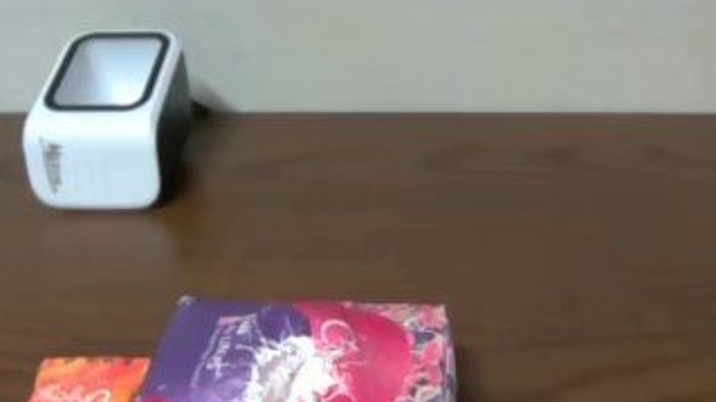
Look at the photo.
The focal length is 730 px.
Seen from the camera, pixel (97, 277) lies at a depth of 42 cm.
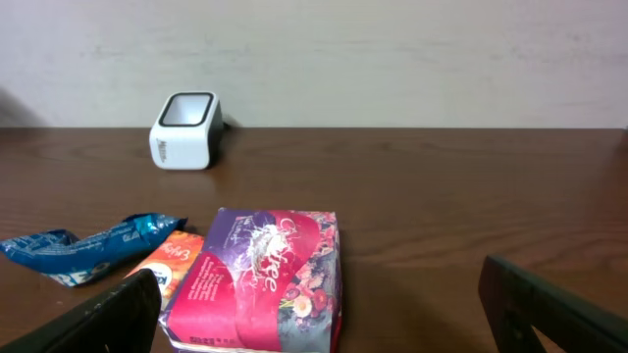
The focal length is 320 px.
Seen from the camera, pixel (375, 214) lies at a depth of 38 cm.
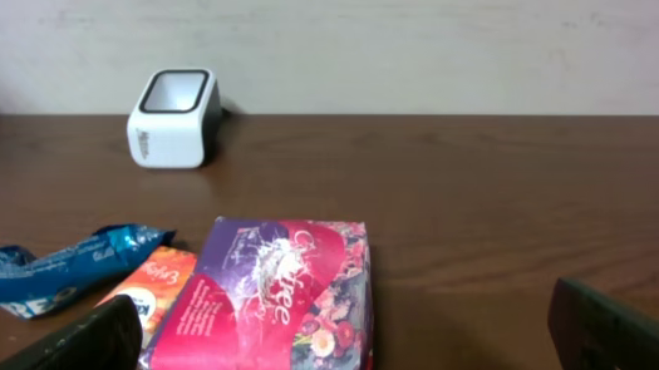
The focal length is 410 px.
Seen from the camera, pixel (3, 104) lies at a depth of 63 cm.
